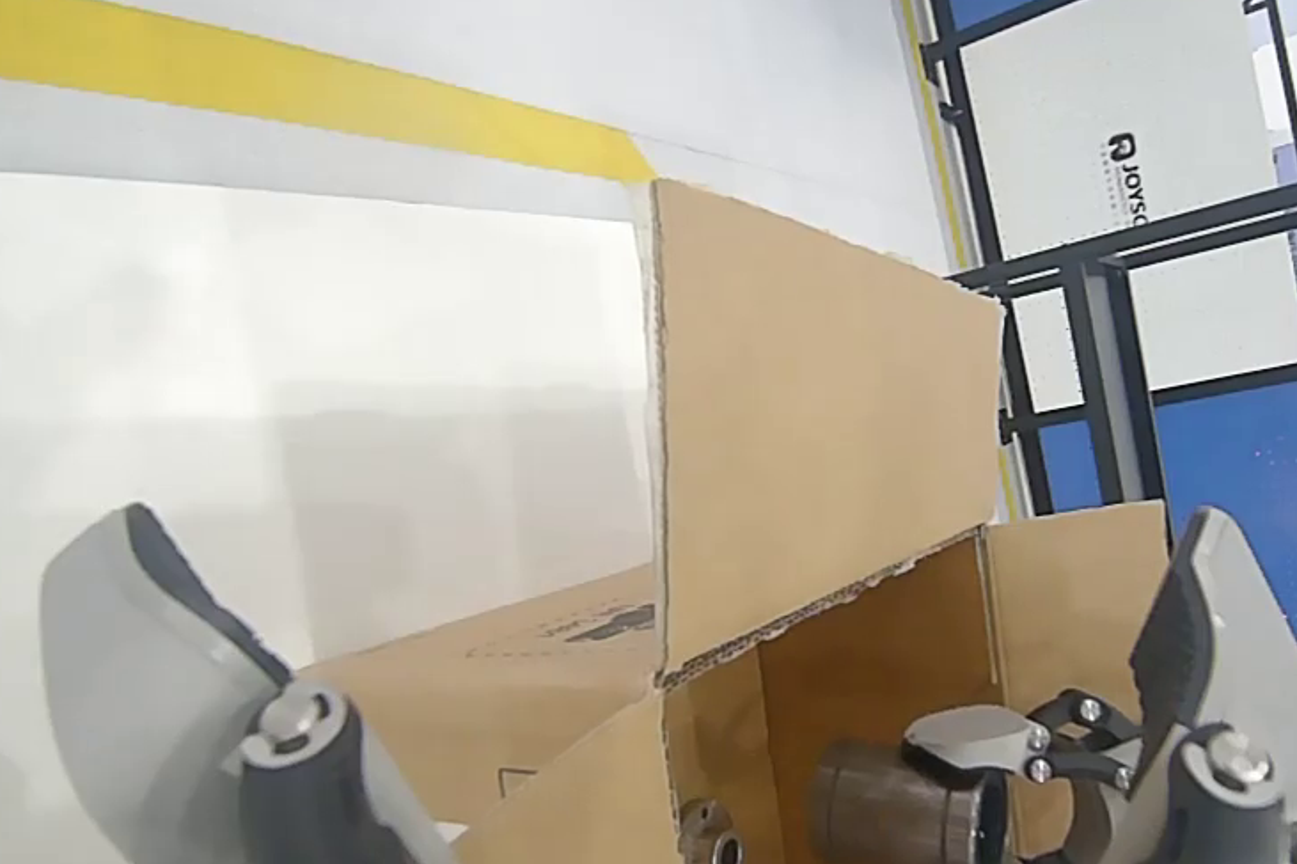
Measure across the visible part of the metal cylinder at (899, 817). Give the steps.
Actual size ≈ 8.0 cm
Endpoints: (810, 796), (1005, 842)
Size in pixels = √((1005 − 810)² + (842 − 796)²) = 200 px
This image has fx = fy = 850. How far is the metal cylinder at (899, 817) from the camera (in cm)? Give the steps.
Depth = focal length × actual size ÷ size in pixels = 850 × 8.0 ÷ 200 = 34.0 cm
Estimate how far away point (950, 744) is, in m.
0.320
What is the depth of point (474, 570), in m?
0.366
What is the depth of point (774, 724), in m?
0.539
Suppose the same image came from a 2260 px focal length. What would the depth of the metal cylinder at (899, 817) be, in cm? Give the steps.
Depth = focal length × actual size ÷ size in pixels = 2260 × 8.0 ÷ 200 = 90.4 cm
